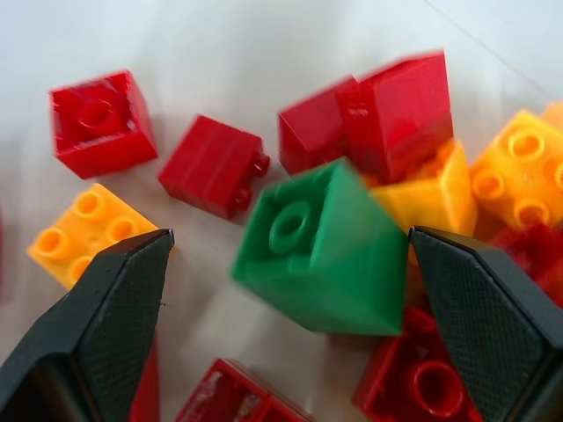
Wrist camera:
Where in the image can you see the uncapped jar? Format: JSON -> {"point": null}
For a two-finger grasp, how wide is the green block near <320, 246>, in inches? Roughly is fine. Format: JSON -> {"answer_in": 2}
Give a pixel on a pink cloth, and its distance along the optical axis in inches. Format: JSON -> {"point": null, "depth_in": null}
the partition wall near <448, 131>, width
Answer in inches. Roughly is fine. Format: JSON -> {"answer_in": null}
